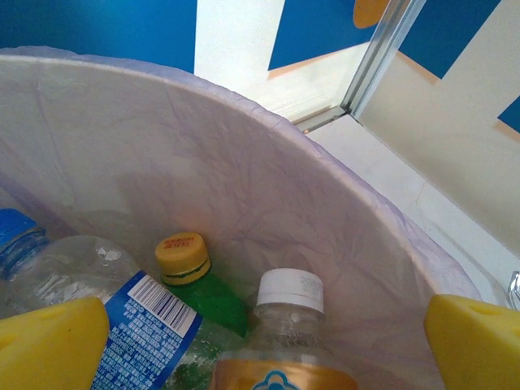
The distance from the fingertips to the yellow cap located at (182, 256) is 4.2 in.
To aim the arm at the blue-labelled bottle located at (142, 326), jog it 2.1 in left and 1.5 in down.
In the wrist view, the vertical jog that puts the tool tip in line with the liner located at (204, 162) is 0.8 in up.
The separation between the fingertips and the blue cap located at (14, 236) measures 5.2 in.
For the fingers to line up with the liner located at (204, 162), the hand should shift 1.1 in left.
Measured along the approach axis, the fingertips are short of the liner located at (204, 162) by 2.8 in.
